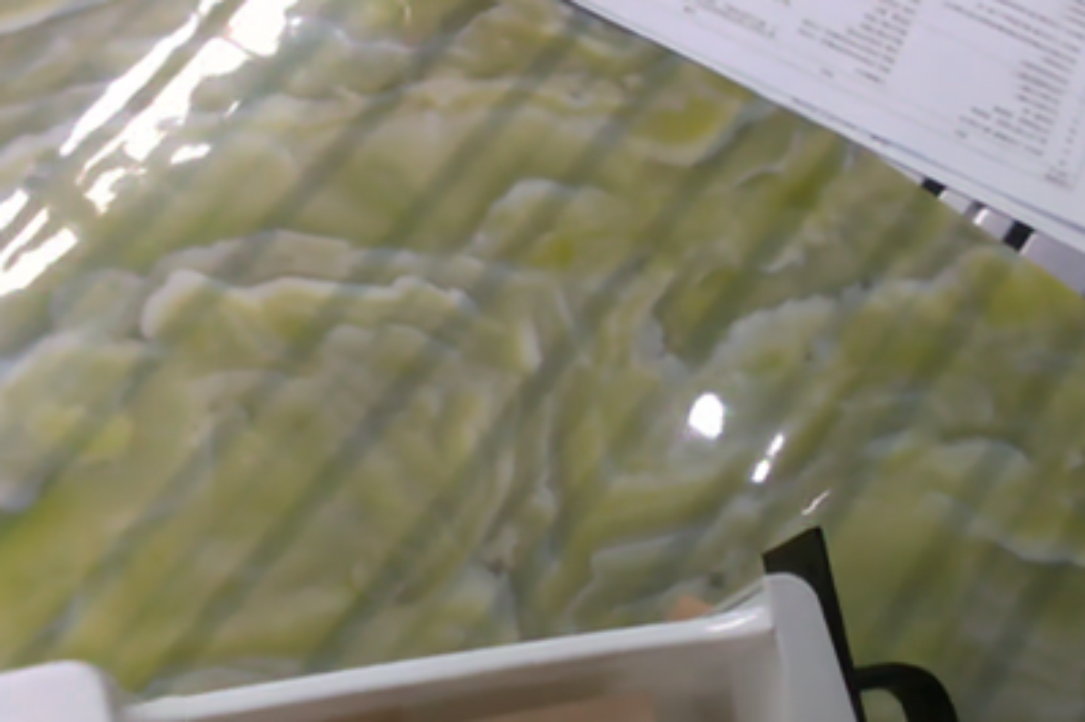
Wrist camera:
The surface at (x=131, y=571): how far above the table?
approximately 0.000 m
